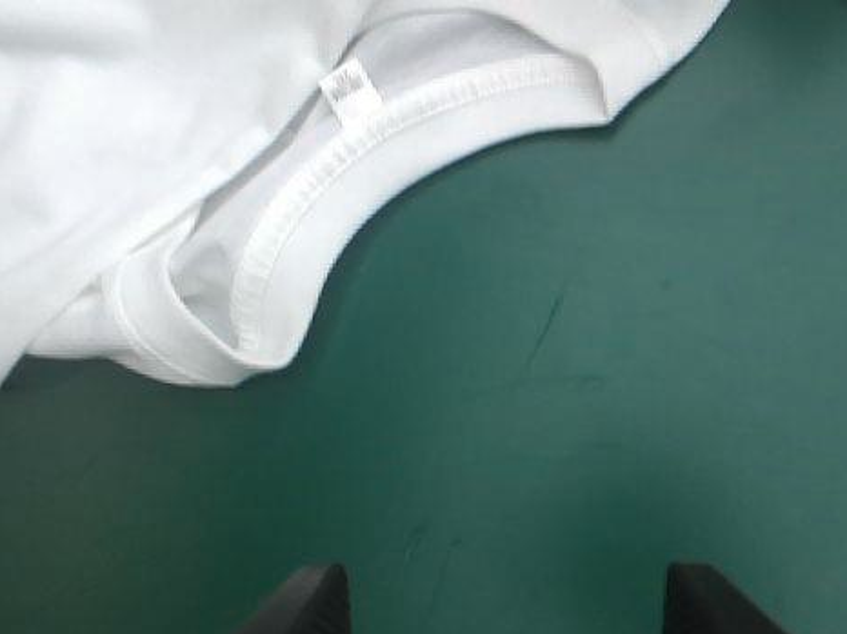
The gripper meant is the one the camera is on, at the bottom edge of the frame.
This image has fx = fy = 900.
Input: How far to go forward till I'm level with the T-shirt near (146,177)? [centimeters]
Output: Looks like 22.3 centimeters.
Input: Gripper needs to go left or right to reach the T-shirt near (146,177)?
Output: The T-shirt near (146,177)? left.
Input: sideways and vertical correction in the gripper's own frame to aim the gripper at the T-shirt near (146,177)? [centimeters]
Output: It's 12.3 centimeters left and 3.2 centimeters up.
